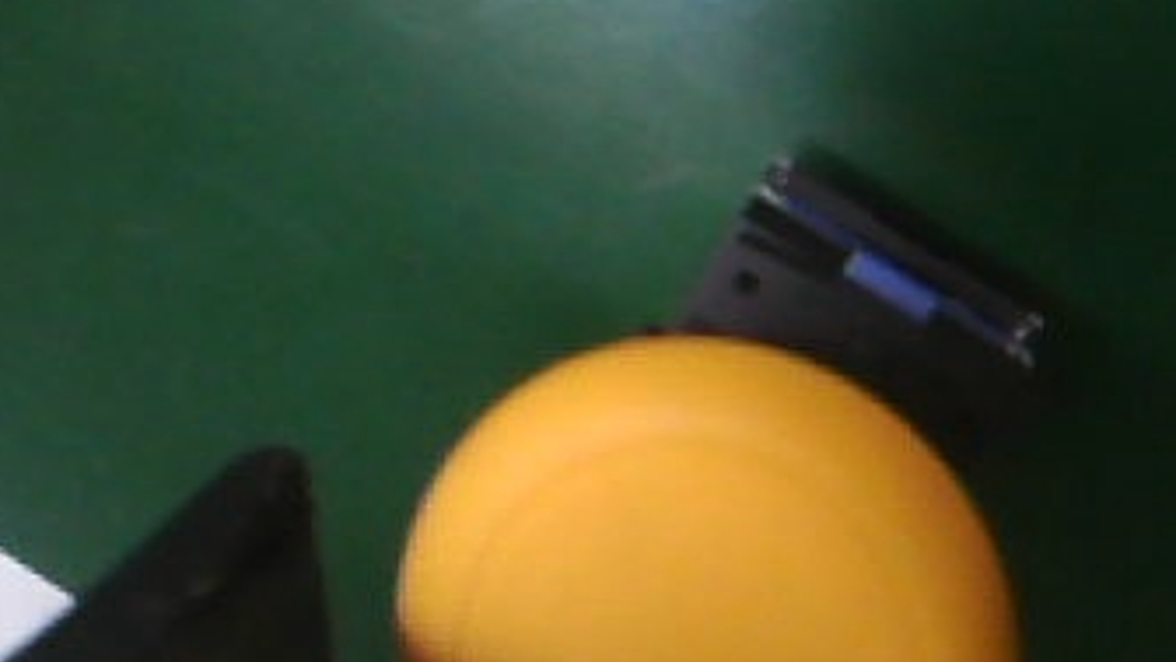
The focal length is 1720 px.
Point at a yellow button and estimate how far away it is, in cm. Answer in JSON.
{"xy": [708, 618], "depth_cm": 11.3}
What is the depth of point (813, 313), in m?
0.168
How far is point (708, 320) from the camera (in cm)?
16.9
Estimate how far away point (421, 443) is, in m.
0.183
